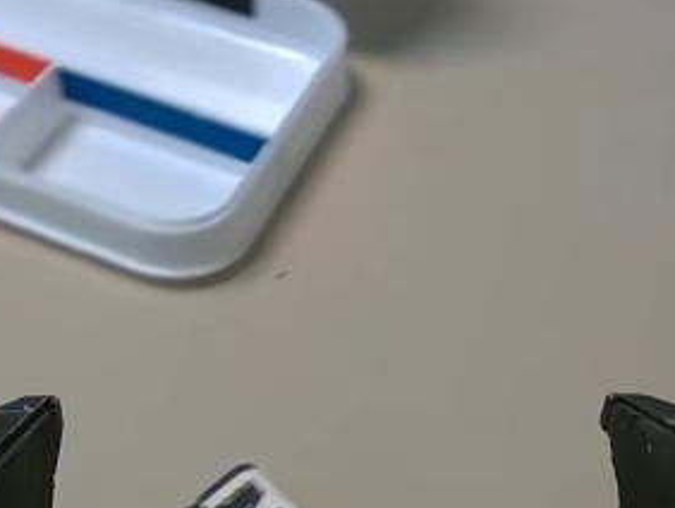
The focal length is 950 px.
[request] How much deeper does the point at column 376, row 101 sit in the image than the point at column 381, row 442, in centimetres?
[reply] 6.5 cm
[request] Measure how far the point at column 625, row 97 and the point at column 381, row 442 are from each other. Answer in centimetres.
[reply] 11.9 cm
[request] Can you tell how far the point at column 592, row 212 is from the camera, in centimetres?
[reply] 22.3 cm
[request] Work out whether the point at column 625, row 97 or the point at column 439, row 319 is the more distant one.
[reply] the point at column 625, row 97
[request] Estimate depth: the point at column 204, row 257. Answer in centimetres.
[reply] 20.6 cm
[request] So how far away from us is the point at column 312, row 401 in this picture, in centimetres?
[reply] 18.7 cm
[request] In three-dimensional space, how far apart are the point at column 376, row 101 and the point at column 204, row 257, in centimetres?
[reply] 6.8 cm
[request] Quick check: how far is the point at column 592, row 212 from the point at column 439, row 319, in centimetres?
[reply] 4.8 cm
